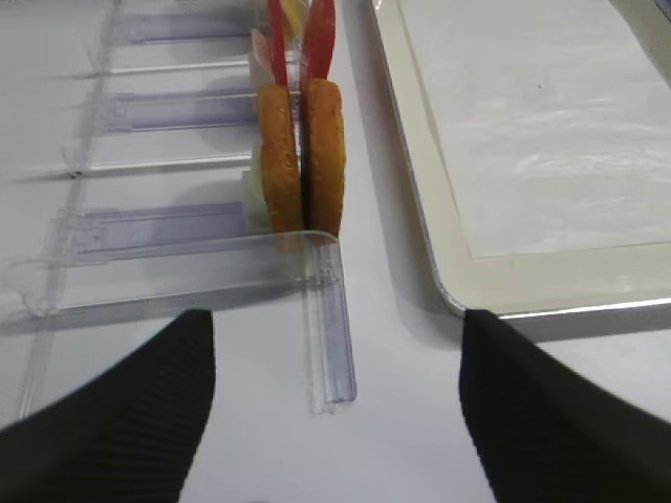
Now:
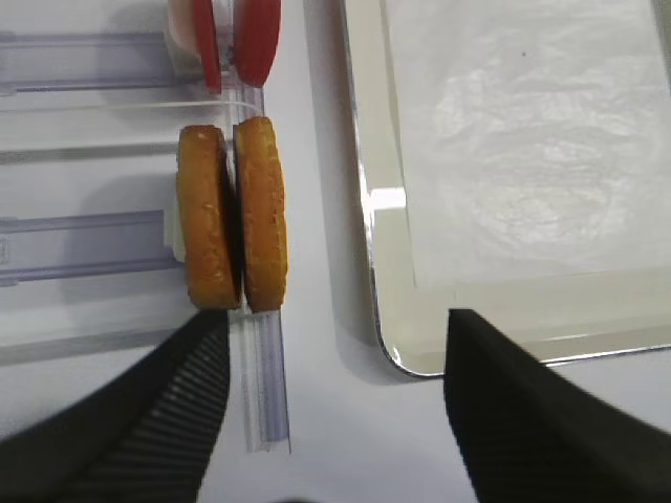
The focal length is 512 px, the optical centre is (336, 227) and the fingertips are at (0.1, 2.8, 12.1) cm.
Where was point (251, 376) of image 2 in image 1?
[314, 339]
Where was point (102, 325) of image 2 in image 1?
[180, 288]
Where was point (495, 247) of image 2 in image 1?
[541, 226]
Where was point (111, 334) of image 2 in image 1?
[187, 295]
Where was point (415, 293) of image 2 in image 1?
[471, 264]
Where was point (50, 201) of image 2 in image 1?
[149, 199]
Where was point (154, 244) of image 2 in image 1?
[232, 227]
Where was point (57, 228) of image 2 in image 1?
[150, 219]
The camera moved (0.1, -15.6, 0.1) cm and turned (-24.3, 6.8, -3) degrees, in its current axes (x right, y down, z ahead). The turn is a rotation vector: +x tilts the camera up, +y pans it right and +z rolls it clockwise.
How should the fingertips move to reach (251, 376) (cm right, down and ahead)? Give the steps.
Same point in image 1: (314, 339)
Lens distortion: small
Without the rotation = (314, 339) rotated by (24.3, -6.8, 3) degrees = (252, 115)
Parallax in y = 115 − 376 = -261 px
Pixels from centre = 115 − 227 = -112 px
Depth = (focal length × move down − pixels from centre × move ahead) ÷ parallax = (512 × (-15.6) − (-112) × 0.1) ÷ (-261) = (-7987.2 − (-11.2)) ÷ (-261) = -7976 ÷ (-261) = 30.6 cm
Right of the camera = (x − centre x) × depth ÷ focal length = (251 − 336) × 30.6 ÷ 512 = -5.1 cm
Down from the camera = (y − centre y) × depth ÷ focal length = (376 − 227) × 30.6 ÷ 512 = 8.9 cm
From the fingertips = (right, down, depth) − fingertips = (-5.1, 8.9, 30.6) − (0.1, 2.8, 12.1) = (-5.2, 6.1, 18.5) cm
Between the fingers? no
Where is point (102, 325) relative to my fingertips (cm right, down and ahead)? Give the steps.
Same point in image 1: (180, 288)
Lens distortion: small
Without the rotation = (180, 288) rotated by (24.3, -6.8, 3) degrees = (104, 52)
Parallax in y = 52 − 325 = -273 px
Pixels from centre = 52 − 227 = -175 px
Depth = (focal length × move down − pixels from centre × move ahead) ÷ parallax = (512 × (-15.6) − (-175) × 0.1) ÷ (-273) = (-7987.2 − (-17.5)) ÷ (-273) = -7969.7 ÷ (-273) = 29.2 cm
Right of the camera ≈ -13.2 cm
Down from the camera ≈ 5.5 cm
From the fingertips = (right, down, depth) − fingertips = (-13.2, 5.5, 29.2) − (0.1, 2.8, 12.1) = (-13.3, 2.7, 17.1) cm
Between the fingers? no
